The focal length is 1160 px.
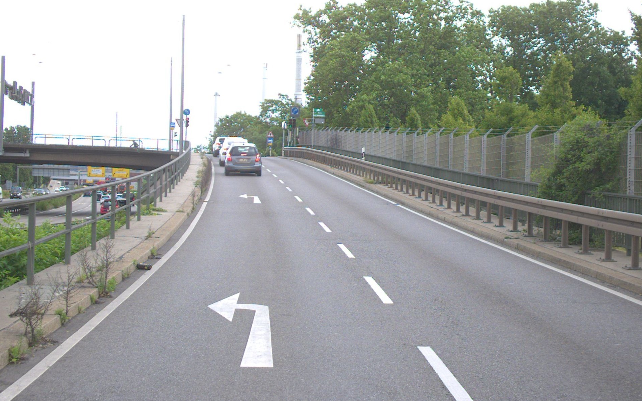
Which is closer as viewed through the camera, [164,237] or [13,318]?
[13,318]

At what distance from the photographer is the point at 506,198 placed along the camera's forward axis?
26.2 meters

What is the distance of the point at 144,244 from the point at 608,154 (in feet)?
27.6

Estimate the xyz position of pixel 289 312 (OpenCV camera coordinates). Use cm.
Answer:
(-34, 119, 1229)

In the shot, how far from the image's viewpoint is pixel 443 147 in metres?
40.6

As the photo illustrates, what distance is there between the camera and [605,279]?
645 inches

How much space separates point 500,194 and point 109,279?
14473mm

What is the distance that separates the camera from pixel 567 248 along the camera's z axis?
20.6 m

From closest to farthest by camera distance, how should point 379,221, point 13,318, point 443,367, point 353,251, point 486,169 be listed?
point 443,367 < point 13,318 < point 353,251 < point 379,221 < point 486,169

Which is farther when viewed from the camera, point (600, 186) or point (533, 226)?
point (533, 226)

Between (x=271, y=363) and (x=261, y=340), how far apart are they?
1.15m

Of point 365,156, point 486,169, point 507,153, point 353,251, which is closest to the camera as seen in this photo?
point 353,251

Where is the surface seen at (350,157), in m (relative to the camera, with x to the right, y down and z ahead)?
(1.61, -2.29, 62.37)

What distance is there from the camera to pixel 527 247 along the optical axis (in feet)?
70.2

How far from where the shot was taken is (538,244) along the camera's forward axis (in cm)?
2154

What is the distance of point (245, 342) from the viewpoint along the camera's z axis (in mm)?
10286

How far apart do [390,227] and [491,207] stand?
543cm

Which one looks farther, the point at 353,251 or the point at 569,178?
the point at 569,178

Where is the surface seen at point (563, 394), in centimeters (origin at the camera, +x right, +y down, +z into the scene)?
(173, 138, 825)

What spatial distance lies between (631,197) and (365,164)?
126 feet

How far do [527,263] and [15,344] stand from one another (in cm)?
1139

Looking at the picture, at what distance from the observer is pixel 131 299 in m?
13.1

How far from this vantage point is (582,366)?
9.37m
